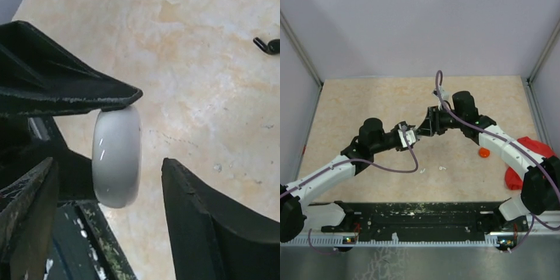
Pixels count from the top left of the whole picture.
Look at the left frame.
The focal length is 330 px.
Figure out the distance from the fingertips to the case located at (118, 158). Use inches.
The gap is 0.6in.
